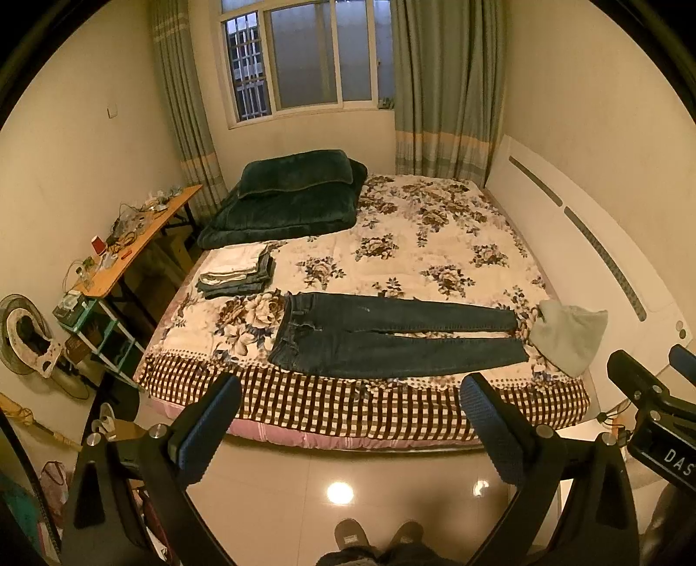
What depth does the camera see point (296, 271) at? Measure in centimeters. Its depth is about 112.7cm.
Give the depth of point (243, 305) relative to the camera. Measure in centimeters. Close to 100.2cm.
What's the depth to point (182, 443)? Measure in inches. Point (182, 443) sits about 2.7in away.
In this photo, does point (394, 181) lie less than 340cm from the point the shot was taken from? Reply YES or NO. YES
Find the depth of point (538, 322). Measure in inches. It's about 32.3in away.
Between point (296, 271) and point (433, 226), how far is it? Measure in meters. My estimate is 0.749m.
